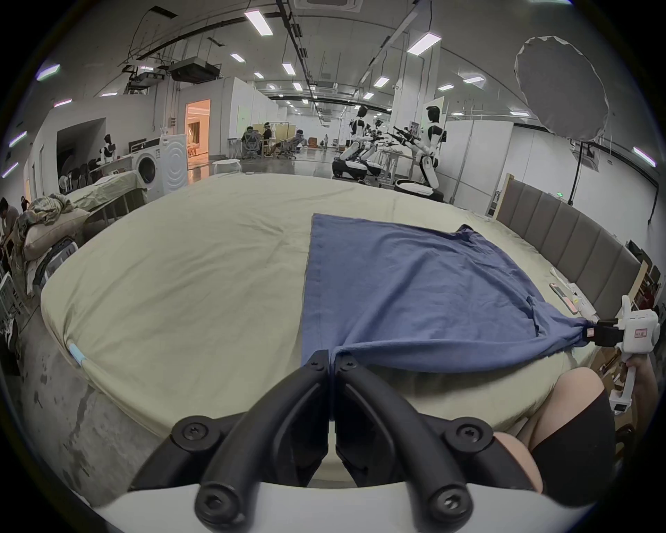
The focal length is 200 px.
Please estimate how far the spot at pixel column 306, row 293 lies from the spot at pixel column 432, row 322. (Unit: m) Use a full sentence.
From the spot at pixel column 306, row 293 to the spot at pixel column 432, row 322 it is 0.174 m.

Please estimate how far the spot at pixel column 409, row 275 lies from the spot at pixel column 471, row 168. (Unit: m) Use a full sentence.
From the spot at pixel column 409, row 275 to the spot at pixel column 471, row 168 it is 3.595 m.

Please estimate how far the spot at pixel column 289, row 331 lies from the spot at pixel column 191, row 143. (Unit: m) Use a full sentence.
From the spot at pixel column 289, row 331 to the spot at pixel column 191, row 143 it is 8.657 m.

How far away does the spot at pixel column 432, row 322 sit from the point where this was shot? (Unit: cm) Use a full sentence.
In camera coordinates, the spot at pixel column 432, row 322 has a depth of 23.4 cm.

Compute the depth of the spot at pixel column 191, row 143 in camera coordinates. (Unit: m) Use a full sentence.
From the viewpoint of this photo, the spot at pixel column 191, row 143 is 5.179 m away.

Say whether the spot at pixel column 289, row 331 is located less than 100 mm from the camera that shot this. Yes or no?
no

